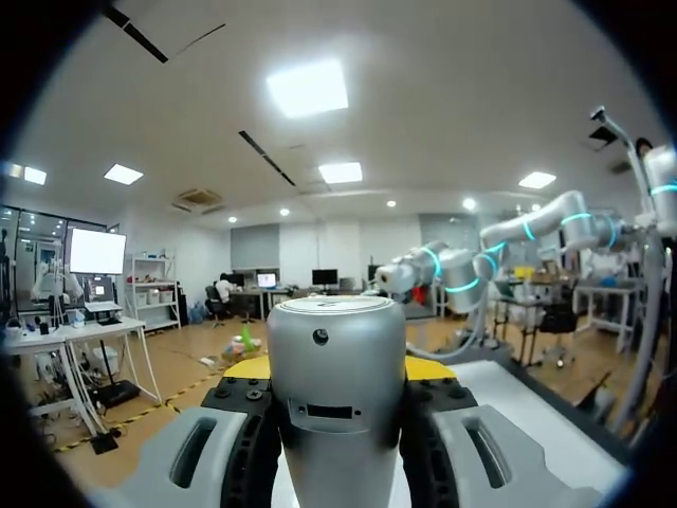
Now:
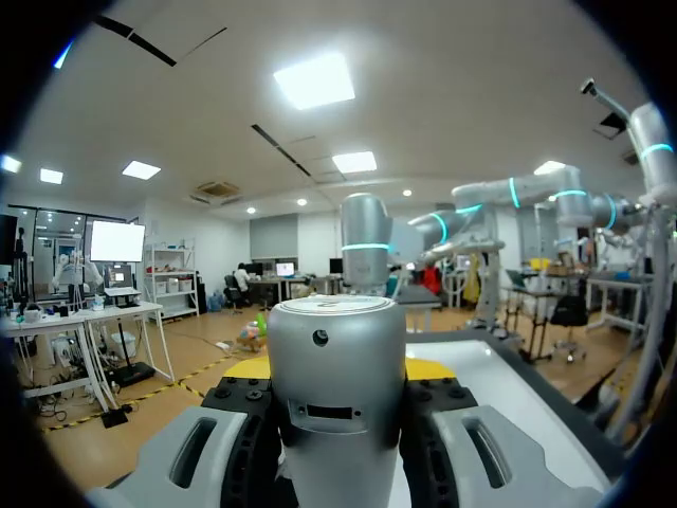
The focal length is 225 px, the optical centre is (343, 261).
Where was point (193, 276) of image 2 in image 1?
[173, 287]
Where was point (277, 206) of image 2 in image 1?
[259, 216]
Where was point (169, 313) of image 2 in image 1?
[151, 326]
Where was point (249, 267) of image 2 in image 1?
[230, 277]
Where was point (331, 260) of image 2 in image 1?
[314, 271]
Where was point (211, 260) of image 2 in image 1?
[191, 271]
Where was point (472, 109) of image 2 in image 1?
[463, 122]
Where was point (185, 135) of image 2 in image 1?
[170, 140]
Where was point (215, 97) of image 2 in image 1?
[203, 100]
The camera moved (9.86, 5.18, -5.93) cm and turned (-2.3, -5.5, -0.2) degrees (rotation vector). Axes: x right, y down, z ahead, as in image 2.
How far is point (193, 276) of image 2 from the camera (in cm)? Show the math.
Same point in image 1: (173, 287)
Lens distortion: too large to triangulate
Depth ≈ 419.8 cm
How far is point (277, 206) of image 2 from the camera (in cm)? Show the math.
Same point in image 1: (259, 216)
Lens distortion: small
Without the rotation = (259, 216) rotated by (2.3, 5.5, 0.2) degrees = (282, 208)
Parallax in x = 282 - 277 = 5 px, too small to triangulate
Depth ≈ 497.2 cm
